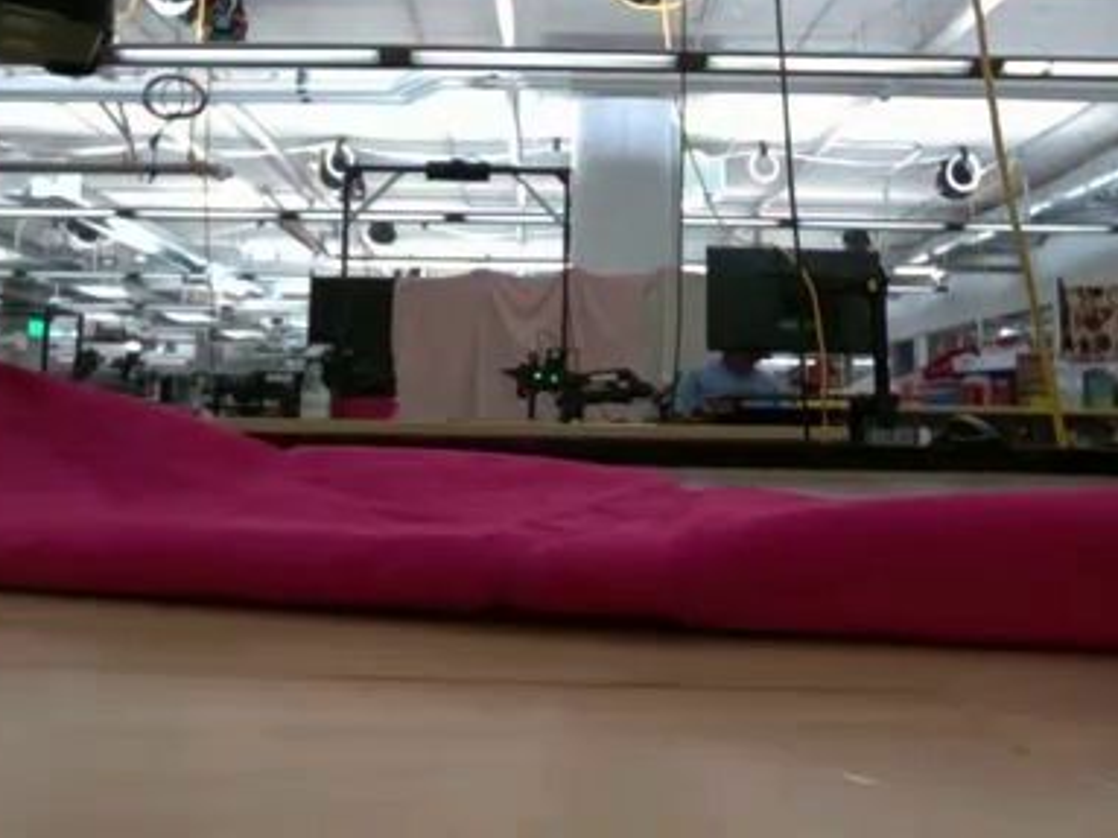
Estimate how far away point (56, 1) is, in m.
0.280
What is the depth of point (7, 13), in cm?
28.5
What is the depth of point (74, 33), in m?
0.299
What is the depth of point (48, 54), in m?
0.313
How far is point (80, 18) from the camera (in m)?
0.284
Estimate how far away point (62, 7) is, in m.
0.281
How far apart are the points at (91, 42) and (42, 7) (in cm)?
2.9
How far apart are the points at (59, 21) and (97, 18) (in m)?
0.014
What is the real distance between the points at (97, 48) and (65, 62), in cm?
2.0
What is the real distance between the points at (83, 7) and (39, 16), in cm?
1.5
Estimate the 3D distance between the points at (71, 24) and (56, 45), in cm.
1.8
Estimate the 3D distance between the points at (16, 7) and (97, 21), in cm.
2.3
